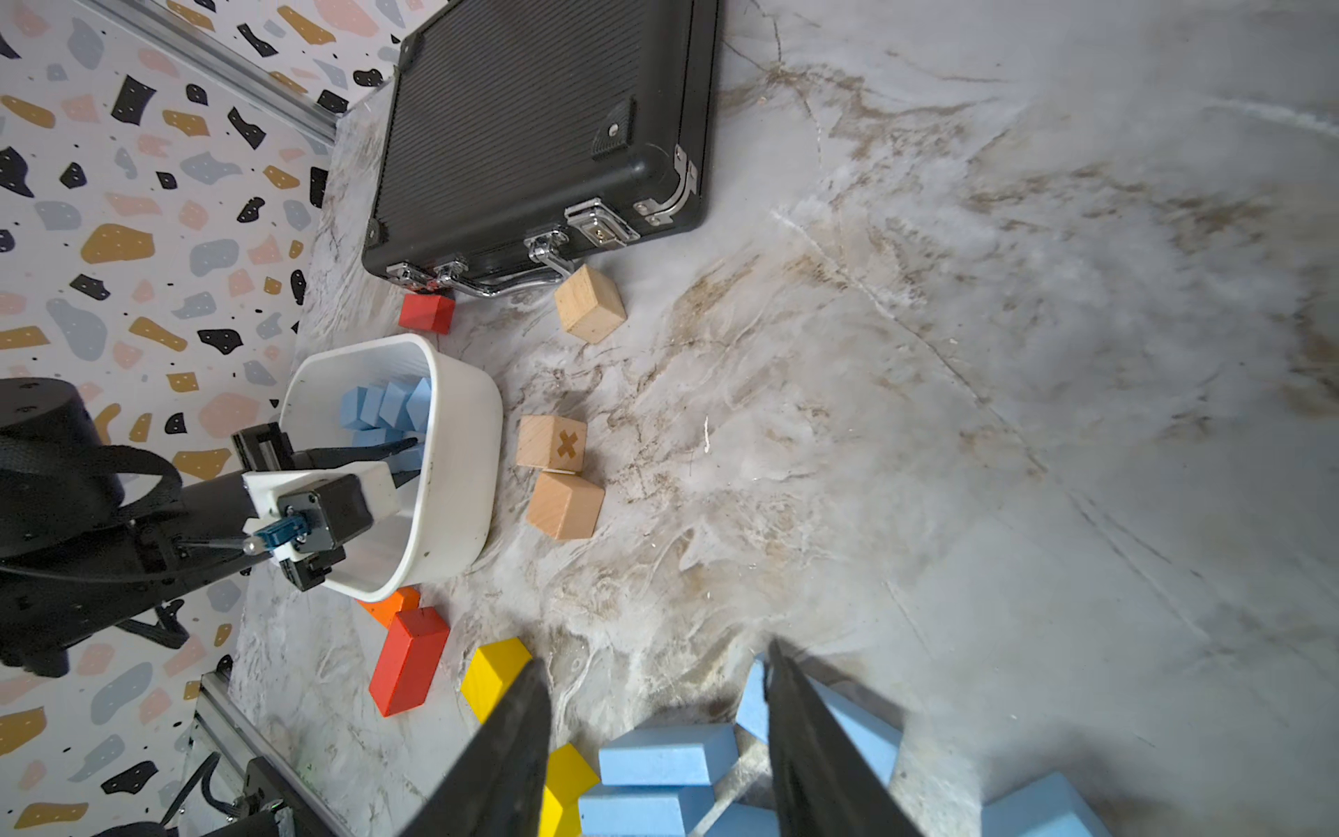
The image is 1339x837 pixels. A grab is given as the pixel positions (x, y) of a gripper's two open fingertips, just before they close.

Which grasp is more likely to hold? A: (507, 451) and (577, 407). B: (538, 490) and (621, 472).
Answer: B

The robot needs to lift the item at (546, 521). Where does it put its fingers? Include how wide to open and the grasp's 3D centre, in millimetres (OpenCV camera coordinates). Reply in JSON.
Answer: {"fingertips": [[563, 405], [578, 552]], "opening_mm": 88, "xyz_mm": [-56, 35, 295]}

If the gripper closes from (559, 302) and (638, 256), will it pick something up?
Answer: No

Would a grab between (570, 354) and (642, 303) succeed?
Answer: Yes

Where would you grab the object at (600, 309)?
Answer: [[568, 341], [637, 284]]

